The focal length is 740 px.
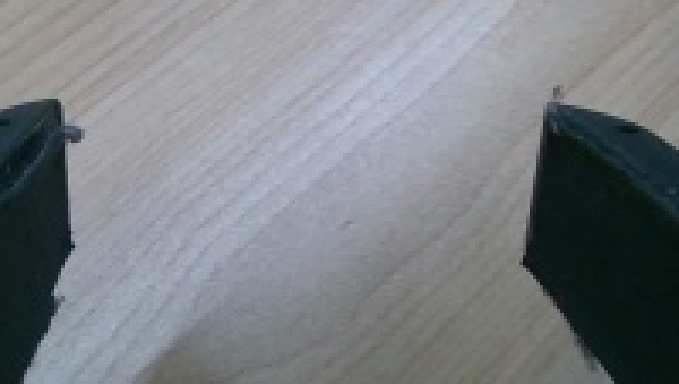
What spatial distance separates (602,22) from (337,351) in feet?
0.291

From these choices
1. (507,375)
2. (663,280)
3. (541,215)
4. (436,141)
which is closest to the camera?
(663,280)

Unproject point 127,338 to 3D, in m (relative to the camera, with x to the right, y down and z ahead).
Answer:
(-0.036, 0.024, 0.122)

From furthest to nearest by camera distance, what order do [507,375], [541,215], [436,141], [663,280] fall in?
1. [436,141]
2. [507,375]
3. [541,215]
4. [663,280]

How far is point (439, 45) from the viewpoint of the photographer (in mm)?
154

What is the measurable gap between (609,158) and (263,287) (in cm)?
6.3

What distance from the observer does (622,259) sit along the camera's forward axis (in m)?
0.084

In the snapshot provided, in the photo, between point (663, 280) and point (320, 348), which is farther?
point (320, 348)

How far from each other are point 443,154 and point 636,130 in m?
0.052

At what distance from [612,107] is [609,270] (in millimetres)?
70

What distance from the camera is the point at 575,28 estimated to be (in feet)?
0.515

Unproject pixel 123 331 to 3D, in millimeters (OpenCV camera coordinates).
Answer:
(-36, 23, 123)

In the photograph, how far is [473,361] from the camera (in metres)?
0.123

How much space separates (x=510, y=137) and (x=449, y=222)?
22mm

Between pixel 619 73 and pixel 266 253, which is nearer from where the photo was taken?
pixel 266 253

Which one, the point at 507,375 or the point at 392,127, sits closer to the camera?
the point at 507,375

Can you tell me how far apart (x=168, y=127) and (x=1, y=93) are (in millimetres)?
38

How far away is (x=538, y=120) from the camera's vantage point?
146 millimetres

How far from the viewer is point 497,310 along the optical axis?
127 mm

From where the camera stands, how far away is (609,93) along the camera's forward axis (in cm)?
14.9

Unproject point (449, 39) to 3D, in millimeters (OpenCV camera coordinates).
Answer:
(22, -32, 155)

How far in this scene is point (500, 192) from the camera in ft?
0.454

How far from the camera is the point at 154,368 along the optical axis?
0.394 ft
